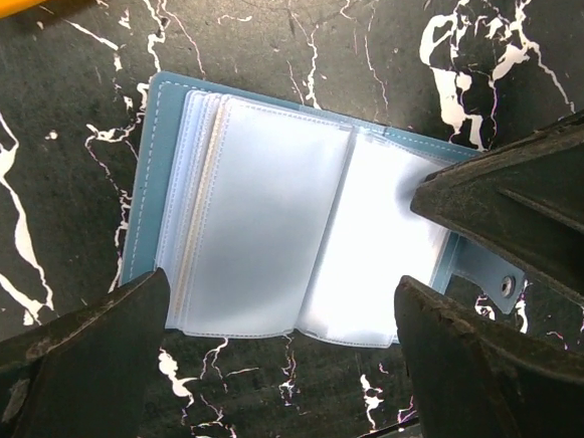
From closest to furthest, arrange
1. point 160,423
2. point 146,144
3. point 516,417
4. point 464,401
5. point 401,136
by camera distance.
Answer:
point 516,417
point 464,401
point 146,144
point 401,136
point 160,423

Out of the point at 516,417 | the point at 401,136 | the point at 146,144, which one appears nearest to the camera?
the point at 516,417

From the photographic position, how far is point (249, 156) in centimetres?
16.8

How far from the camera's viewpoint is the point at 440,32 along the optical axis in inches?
7.39

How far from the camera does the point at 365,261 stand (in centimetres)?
20.3

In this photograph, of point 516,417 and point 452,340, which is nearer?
point 516,417

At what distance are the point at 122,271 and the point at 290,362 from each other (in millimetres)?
99

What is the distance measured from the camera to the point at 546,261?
0.531 ft

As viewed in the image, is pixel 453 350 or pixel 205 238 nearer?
pixel 453 350

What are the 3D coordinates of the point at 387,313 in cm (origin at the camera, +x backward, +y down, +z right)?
(-21.5, 4.7, 4.7)

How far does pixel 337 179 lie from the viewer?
0.607 feet

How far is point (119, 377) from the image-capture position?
0.344ft

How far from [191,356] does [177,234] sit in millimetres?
74

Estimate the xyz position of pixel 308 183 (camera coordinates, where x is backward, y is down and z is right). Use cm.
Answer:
(-18.0, -1.5, 0.7)

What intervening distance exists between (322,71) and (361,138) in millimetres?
32

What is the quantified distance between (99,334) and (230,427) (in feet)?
0.535

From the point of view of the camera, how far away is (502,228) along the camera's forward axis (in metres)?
0.170

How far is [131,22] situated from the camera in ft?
0.530

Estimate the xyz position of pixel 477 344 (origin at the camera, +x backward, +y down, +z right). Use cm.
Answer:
(-8.7, 2.5, 3.7)

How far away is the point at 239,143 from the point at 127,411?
0.098m

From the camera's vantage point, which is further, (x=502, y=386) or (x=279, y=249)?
(x=279, y=249)

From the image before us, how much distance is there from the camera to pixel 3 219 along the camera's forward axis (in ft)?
0.569
